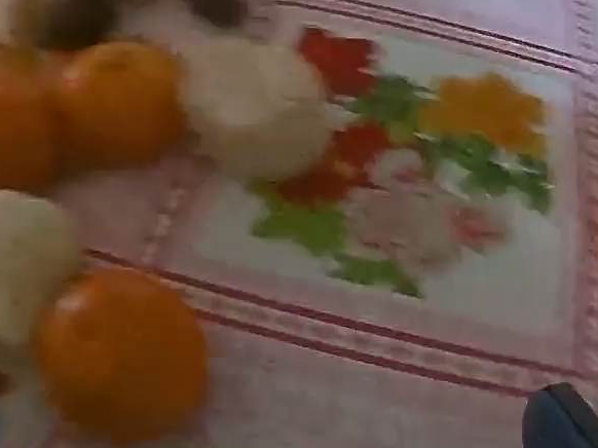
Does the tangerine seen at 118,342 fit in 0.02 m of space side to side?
No
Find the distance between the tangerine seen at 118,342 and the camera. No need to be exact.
About 13 cm
